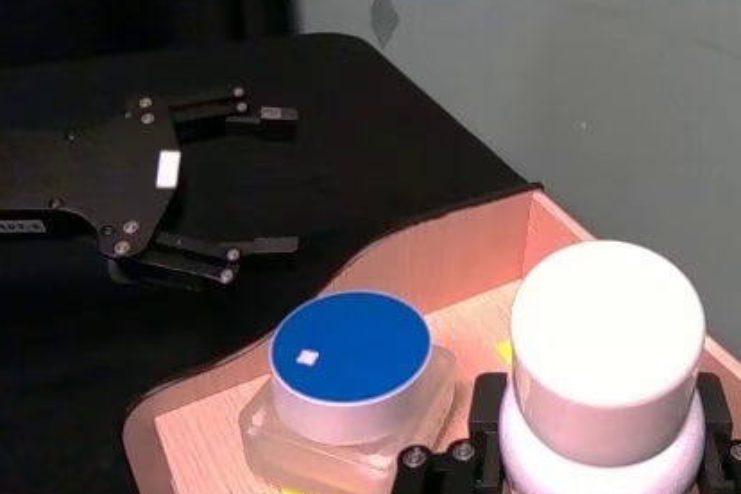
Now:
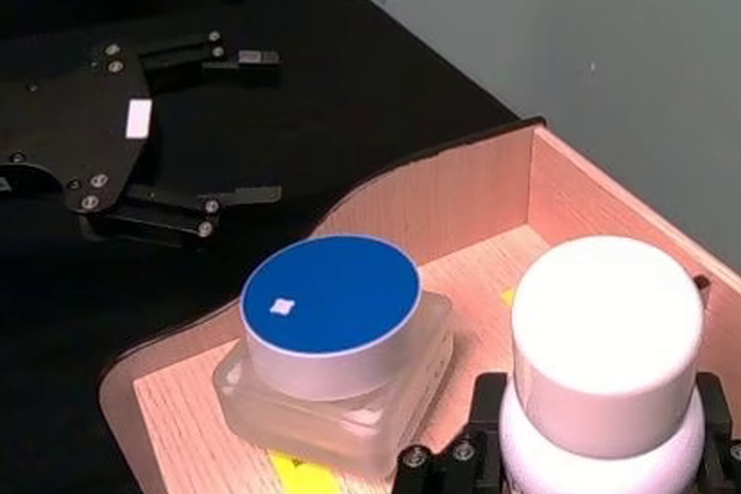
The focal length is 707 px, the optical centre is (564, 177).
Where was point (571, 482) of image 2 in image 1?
moved
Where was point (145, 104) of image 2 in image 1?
[174, 156]
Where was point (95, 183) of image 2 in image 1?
[127, 229]
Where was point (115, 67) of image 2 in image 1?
[147, 119]
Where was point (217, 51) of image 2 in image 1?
[241, 106]
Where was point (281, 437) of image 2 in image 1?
[297, 476]
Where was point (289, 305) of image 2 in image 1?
[313, 356]
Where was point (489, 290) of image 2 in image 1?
[486, 343]
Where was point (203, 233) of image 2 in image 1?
[224, 280]
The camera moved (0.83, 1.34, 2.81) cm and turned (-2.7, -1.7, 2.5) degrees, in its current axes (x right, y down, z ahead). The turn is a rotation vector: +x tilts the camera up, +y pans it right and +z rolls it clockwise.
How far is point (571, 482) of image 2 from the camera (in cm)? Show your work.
Same point in image 1: it moved, so can't triangulate
Depth by eye: about 12.7 cm
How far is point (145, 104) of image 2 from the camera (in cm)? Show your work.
Same point in image 1: (174, 156)
Lens distortion: small
Without the rotation = (174, 156) rotated by (2.7, 1.7, -2.5) degrees = (199, 140)
Parallax in x = 199 - 145 = 54 px
Pixels from centre = 199 - 564 = -365 px
Depth = (focal length * move right - pixels from centre * move ahead) / parallax = (707 * 0.83 - (-365) * 2.81) / 54 = (586.81 - (-1025.65)) / 54 = 1612.46 / 54 = 29.9 cm
